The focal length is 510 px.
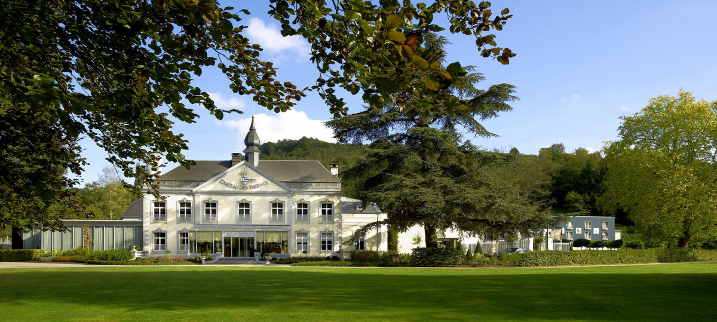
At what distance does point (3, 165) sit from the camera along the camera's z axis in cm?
752

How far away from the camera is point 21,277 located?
18844 mm

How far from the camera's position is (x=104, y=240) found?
34500mm

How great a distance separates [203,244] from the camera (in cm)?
3394

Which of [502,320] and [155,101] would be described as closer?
[155,101]

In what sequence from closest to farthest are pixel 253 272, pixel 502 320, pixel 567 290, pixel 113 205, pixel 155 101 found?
pixel 155 101
pixel 502 320
pixel 567 290
pixel 253 272
pixel 113 205

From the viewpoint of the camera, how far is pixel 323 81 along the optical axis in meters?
4.75

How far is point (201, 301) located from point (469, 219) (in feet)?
60.1

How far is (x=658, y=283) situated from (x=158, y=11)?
15.5 meters

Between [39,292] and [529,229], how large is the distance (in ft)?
71.6

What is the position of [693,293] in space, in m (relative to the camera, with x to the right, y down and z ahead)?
(8.07, 3.20, 12.24)

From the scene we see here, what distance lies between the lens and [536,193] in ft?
171

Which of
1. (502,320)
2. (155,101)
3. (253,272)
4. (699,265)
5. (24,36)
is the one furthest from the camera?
(699,265)

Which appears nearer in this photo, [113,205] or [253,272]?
[253,272]

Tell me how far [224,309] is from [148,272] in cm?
1337

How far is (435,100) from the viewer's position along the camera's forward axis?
3.46 metres

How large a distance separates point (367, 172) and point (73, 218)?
887 inches

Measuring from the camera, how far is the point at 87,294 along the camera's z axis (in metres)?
13.0

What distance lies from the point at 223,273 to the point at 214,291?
24.6ft

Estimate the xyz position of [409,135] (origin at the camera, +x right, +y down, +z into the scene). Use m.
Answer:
(2.79, -1.40, 27.72)

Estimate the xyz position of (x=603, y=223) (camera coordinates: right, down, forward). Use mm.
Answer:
(26524, 6720, 54938)

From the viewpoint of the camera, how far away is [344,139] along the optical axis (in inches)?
1168

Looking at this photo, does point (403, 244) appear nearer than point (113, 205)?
Yes
